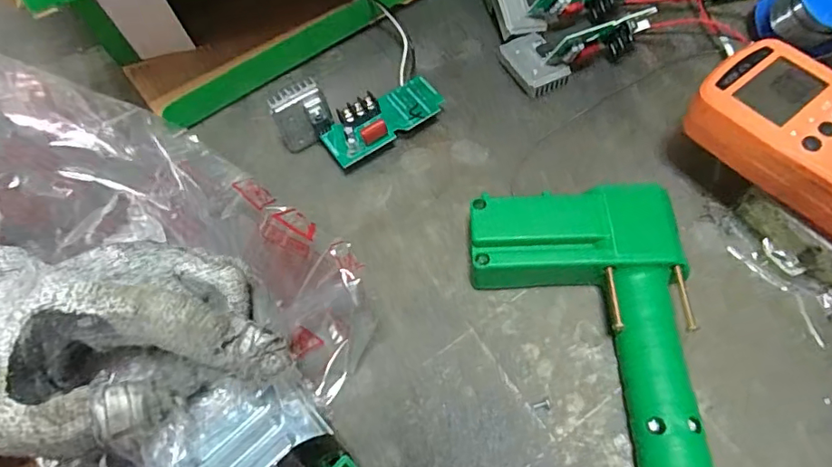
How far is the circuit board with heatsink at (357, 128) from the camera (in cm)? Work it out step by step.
Edge pixels: (269, 107), (444, 101)
Real size ≈ 10.8 cm
Size in pixels = √((444 - 269)² + (107 - 101)²) = 175 px
Focal length ≈ 520 px
Depth = focal length × real size / size in pixels = 520 × 10.8 / 175 = 32.1 cm
